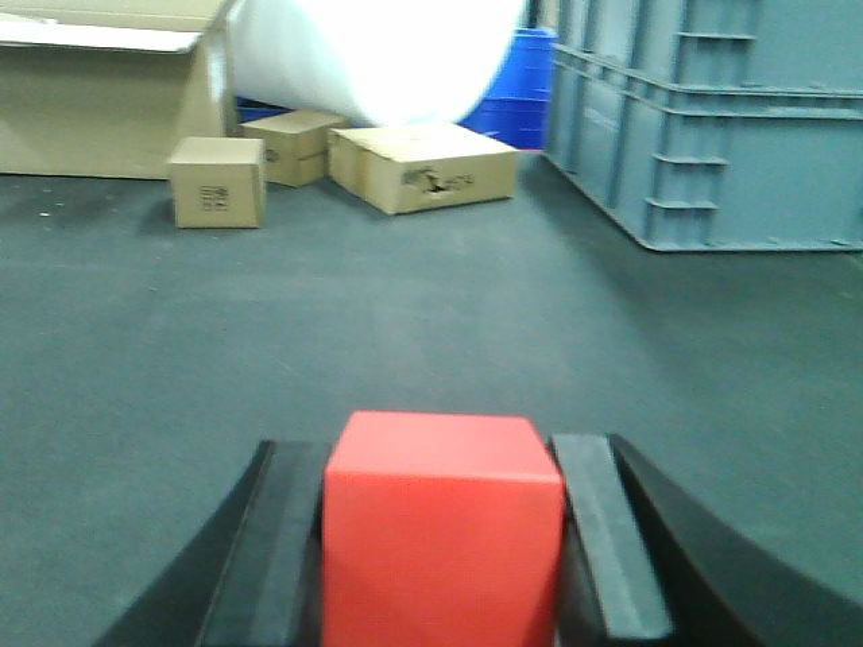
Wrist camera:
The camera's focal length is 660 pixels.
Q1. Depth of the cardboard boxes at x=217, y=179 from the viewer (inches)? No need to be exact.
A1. 36 inches

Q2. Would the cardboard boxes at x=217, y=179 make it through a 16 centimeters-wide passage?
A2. Yes

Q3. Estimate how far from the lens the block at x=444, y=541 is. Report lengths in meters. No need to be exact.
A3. 0.09 meters

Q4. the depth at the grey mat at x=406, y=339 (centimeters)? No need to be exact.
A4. 70 centimeters

